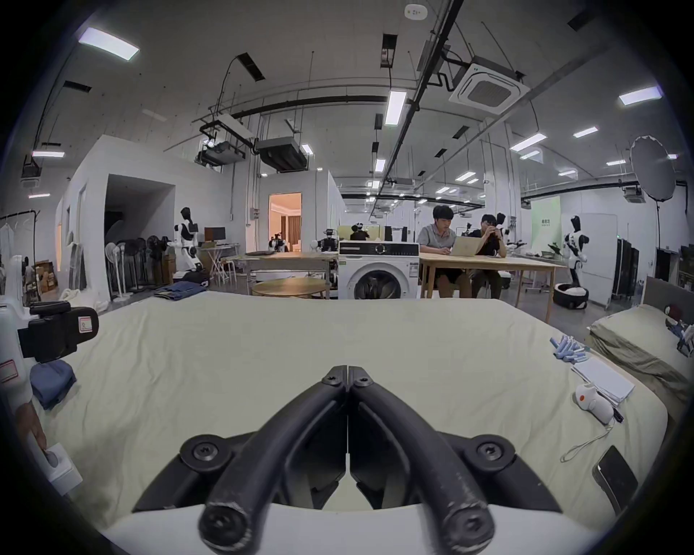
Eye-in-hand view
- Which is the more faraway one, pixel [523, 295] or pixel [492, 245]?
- Pixel [523, 295]
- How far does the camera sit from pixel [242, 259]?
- 1.53 m
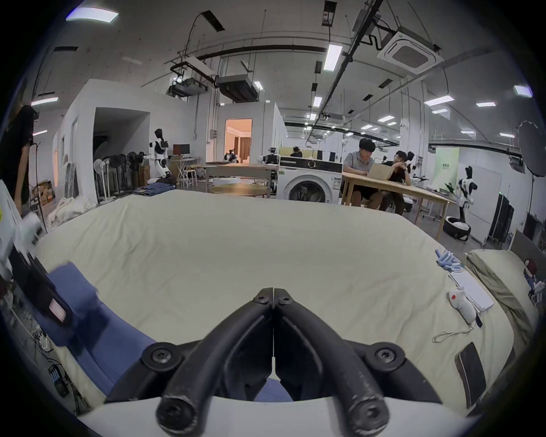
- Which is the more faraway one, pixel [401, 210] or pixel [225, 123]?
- Pixel [225, 123]
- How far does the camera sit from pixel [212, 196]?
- 0.98 m
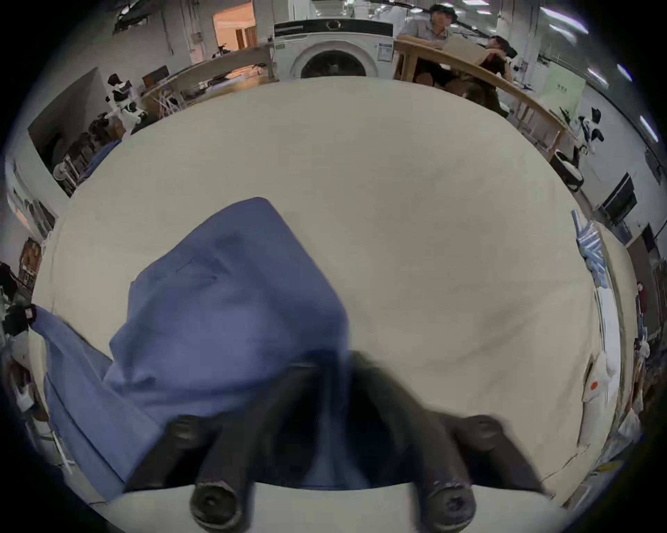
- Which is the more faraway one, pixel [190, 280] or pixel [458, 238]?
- Pixel [458, 238]
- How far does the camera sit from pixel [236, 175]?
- 0.18 m
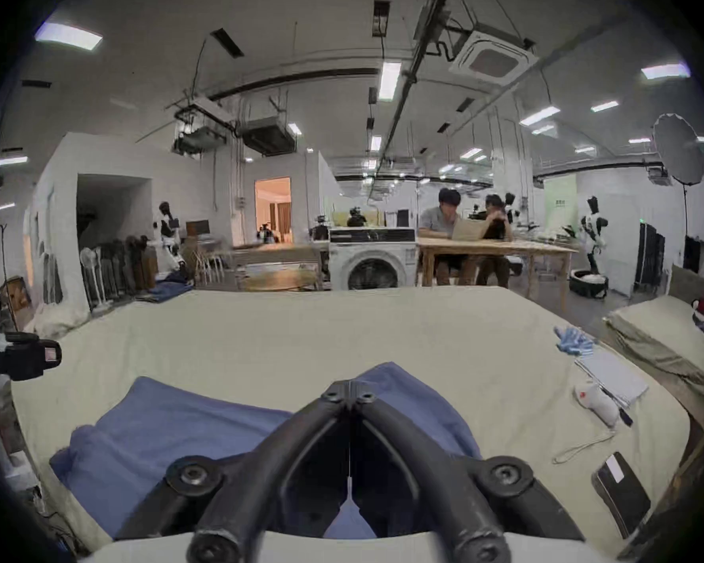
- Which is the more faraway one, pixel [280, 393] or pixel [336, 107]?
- Pixel [336, 107]
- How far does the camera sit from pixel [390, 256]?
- 1.47 m
